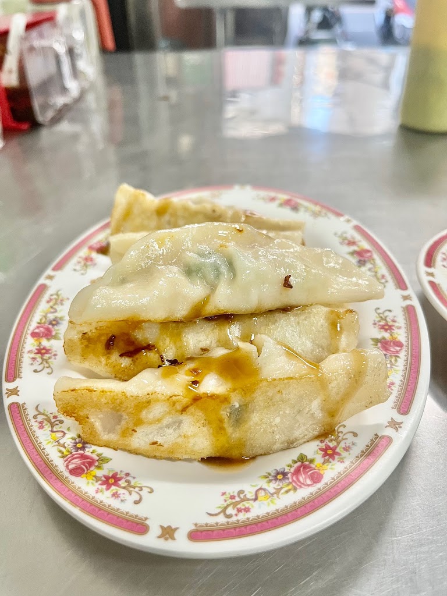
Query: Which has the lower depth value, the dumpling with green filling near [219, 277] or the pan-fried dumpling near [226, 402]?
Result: the pan-fried dumpling
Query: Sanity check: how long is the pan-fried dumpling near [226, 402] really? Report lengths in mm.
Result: 101 millimetres
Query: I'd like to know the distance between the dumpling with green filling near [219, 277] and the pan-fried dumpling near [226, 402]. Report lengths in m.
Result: 0.051 metres
